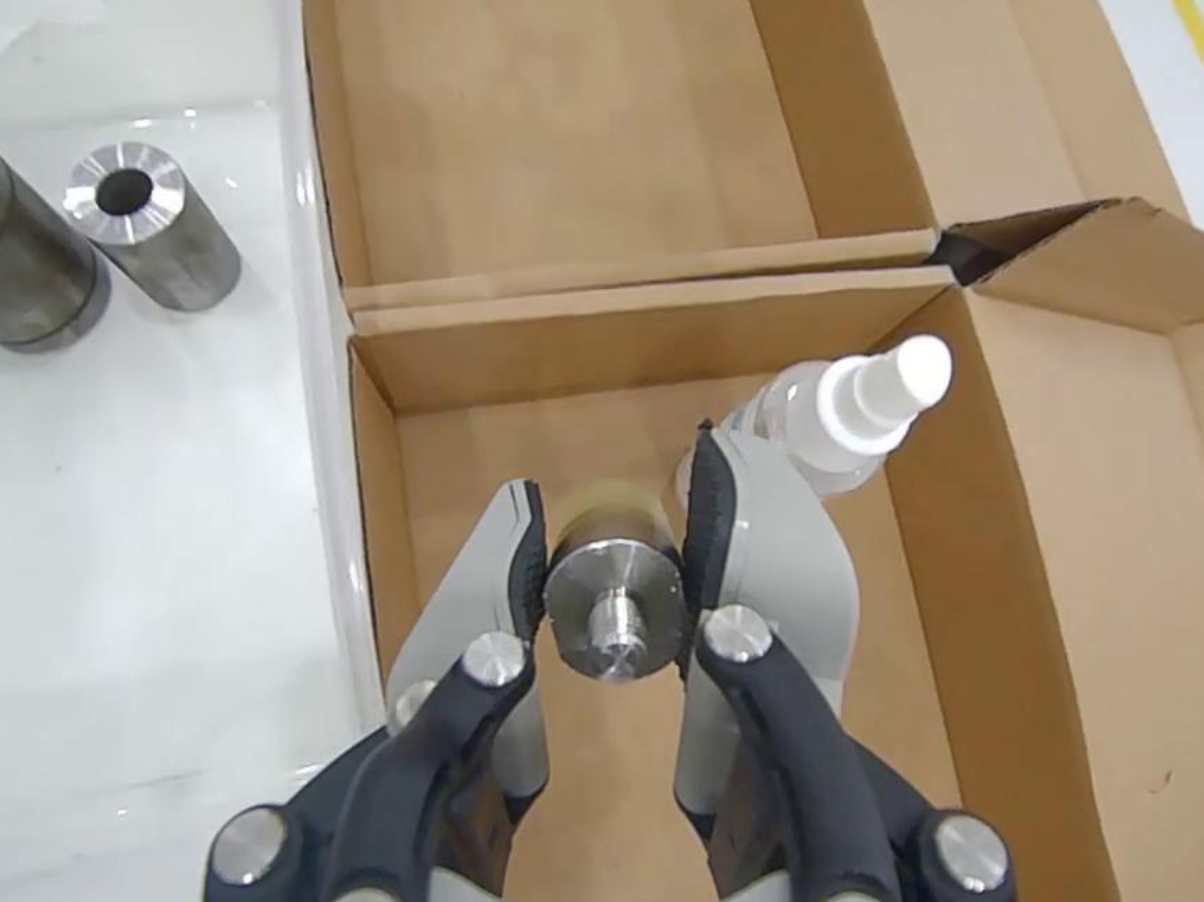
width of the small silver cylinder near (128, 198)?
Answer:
3.6 centimeters
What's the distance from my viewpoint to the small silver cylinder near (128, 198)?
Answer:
21.8 centimeters
